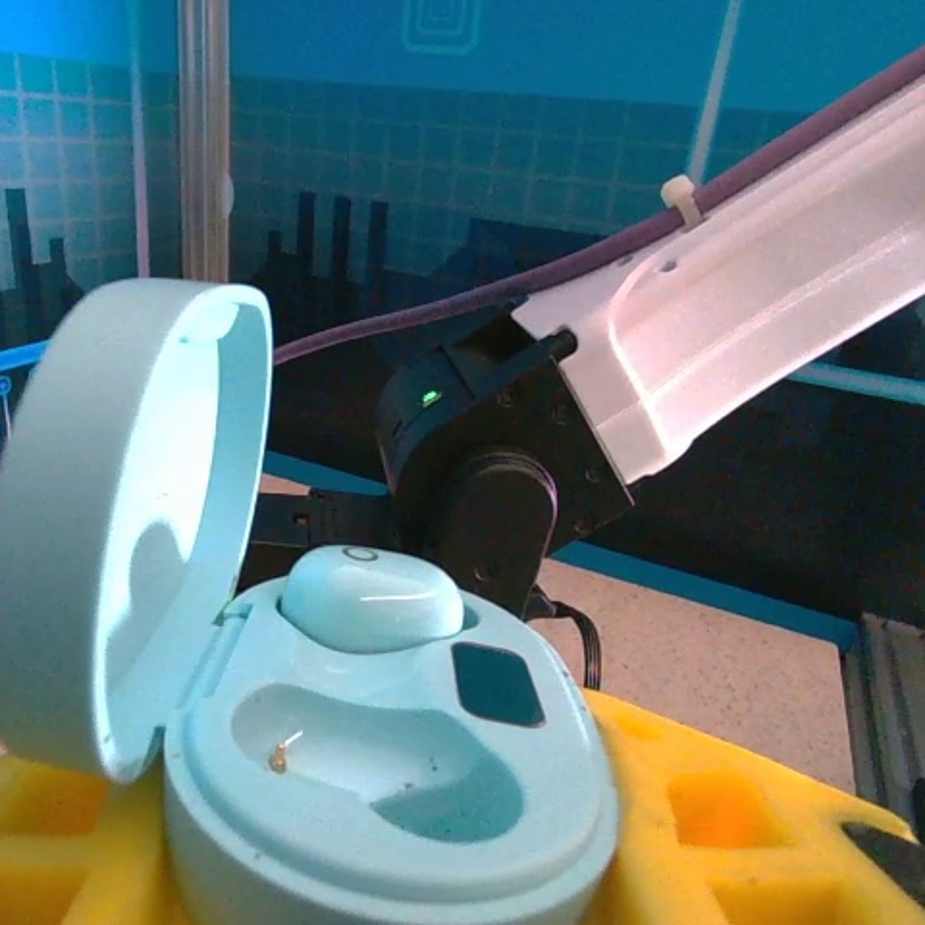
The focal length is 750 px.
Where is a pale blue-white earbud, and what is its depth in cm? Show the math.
Location: (369, 598)
Edge pixels: (282, 599), (461, 599)
Span in the image = 461 - 282 = 179 px
True span: about 2.0 cm
Depth = focal length * true span / span in the image = 750 * 2.0 / 179 = 8.4 cm
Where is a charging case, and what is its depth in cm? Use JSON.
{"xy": [523, 771], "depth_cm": 6.1}
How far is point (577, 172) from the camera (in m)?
0.661
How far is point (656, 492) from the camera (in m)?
0.718
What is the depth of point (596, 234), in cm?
67.0
